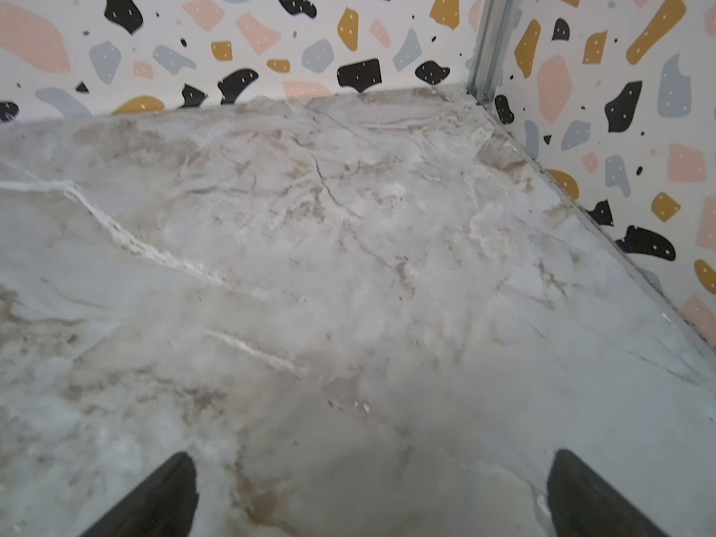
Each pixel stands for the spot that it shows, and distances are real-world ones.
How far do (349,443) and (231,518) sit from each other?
59mm

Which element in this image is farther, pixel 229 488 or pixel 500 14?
pixel 500 14

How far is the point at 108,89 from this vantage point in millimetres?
398

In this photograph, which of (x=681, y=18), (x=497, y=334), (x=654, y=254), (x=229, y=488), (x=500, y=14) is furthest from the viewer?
(x=500, y=14)

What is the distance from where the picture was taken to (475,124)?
0.381 m

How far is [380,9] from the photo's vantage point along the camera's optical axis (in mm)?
404

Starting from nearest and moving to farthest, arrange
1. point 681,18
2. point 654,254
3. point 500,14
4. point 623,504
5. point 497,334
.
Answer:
point 623,504
point 497,334
point 681,18
point 654,254
point 500,14

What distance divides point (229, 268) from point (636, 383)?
0.261m

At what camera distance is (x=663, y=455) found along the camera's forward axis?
17.9 cm

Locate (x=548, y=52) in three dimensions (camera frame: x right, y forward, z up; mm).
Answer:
(207, 379, 219)

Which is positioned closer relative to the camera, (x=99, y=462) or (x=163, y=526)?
(x=163, y=526)

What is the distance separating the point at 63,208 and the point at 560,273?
14.83 inches

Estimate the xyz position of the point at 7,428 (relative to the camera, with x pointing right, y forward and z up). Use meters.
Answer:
(-0.173, 0.187, -0.074)

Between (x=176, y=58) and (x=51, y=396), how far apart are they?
0.339 metres

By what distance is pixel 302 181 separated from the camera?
314mm

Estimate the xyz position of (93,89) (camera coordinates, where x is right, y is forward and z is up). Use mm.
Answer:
(-281, 395, 180)

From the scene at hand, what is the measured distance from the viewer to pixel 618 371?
0.677ft

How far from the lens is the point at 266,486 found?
171 millimetres

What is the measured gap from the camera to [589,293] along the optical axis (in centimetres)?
24.2

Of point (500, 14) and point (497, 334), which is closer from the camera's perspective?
point (497, 334)

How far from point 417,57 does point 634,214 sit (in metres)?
0.299

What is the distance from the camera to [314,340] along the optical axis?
21.8cm

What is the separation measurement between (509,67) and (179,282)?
43.9cm
